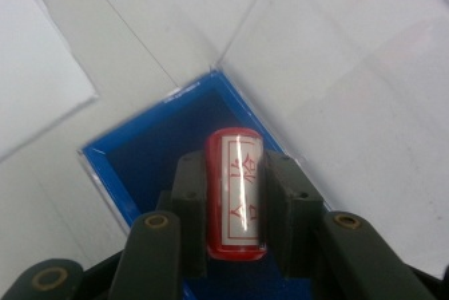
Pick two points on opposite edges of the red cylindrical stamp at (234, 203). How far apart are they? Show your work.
Real size ≈ 4.1 cm
Edges: (233, 129), (236, 260)
Apparent size = √((236 - 233)² + (260 - 129)²) = 131 px
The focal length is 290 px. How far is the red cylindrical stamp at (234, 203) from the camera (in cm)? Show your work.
Distance from the camera = focal length · real size / apparent size = 290 · 4.1 / 131 = 9.1 cm
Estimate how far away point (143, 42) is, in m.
0.177
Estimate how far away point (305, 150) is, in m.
0.165
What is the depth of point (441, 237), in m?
0.158
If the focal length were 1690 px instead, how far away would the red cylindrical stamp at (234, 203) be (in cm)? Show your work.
Distance from the camera = focal length · real size / apparent size = 1690 · 4.1 / 131 = 52.9 cm
